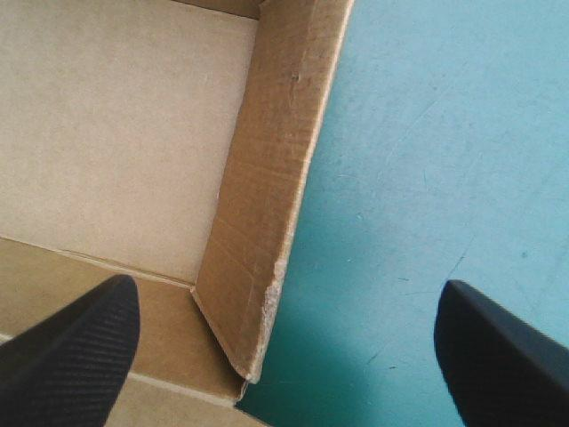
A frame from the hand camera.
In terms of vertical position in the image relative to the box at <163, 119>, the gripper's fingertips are further down.
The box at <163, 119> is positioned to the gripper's left.
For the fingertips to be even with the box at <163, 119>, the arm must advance 18.0 centimetres.
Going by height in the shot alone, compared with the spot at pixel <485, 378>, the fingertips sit higher.
